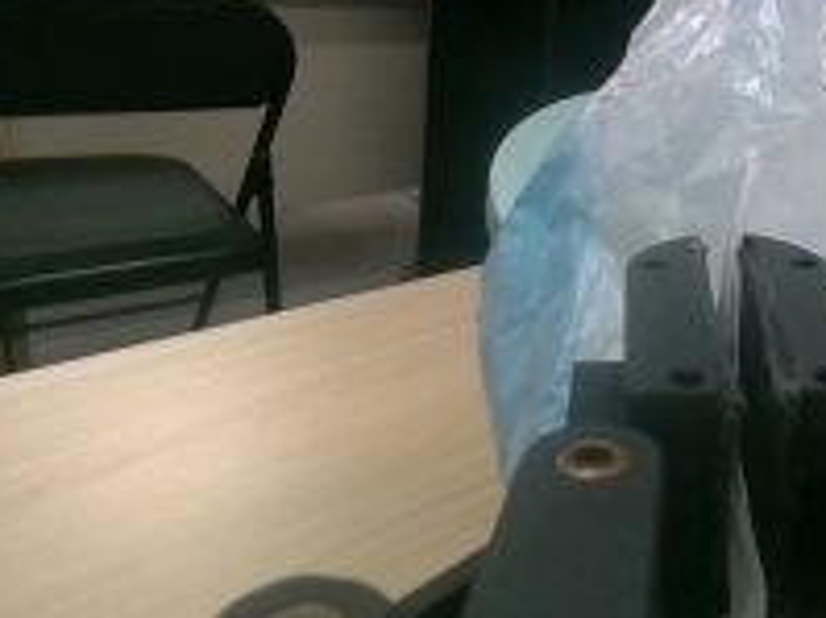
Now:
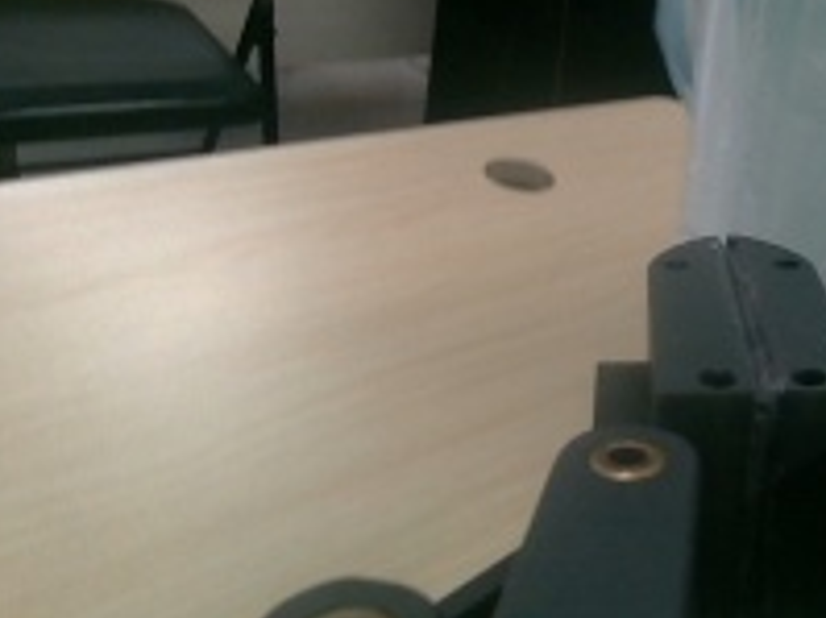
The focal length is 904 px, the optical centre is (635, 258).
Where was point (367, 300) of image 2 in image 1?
[377, 452]
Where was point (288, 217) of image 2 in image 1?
[301, 378]
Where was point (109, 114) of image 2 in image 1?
[119, 273]
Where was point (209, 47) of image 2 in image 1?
[211, 201]
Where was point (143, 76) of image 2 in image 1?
[150, 235]
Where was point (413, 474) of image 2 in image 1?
hidden
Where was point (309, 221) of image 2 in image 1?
[320, 380]
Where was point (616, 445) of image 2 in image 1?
on the gripper
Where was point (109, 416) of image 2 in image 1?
[153, 582]
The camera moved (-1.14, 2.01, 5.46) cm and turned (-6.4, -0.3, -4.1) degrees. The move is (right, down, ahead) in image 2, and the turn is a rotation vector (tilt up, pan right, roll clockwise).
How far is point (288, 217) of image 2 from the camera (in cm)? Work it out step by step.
Match in image 1: (301, 378)
Lens distortion: small
Without the rotation = (301, 378) rotated by (6.4, 0.3, 4.1) degrees = (305, 253)
Parallax in y = 253 - 217 = 36 px
Pixels from centre = 253 - 258 = -5 px
Depth = (focal length · move down - pixels from centre · move ahead) / parallax = (904 · 2.01 - (-5) · 5.46) / 36 = (1817.04 - (-27.3)) / 36 = 1844.34 / 36 = 51.2 cm
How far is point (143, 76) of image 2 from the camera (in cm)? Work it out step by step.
Match in image 1: (150, 235)
Lens distortion: small
Without the rotation = (150, 235) rotated by (6.4, 0.3, 4.1) degrees = (157, 99)
Parallax in y = 99 - 76 = 23 px
Pixels from centre = 99 - 258 = -159 px
Depth = (focal length · move down - pixels from centre · move ahead) / parallax = (904 · 2.01 - (-159) · 5.46) / 23 = (1817.04 - (-868.14)) / 23 = 2685.18 / 23 = 116.7 cm
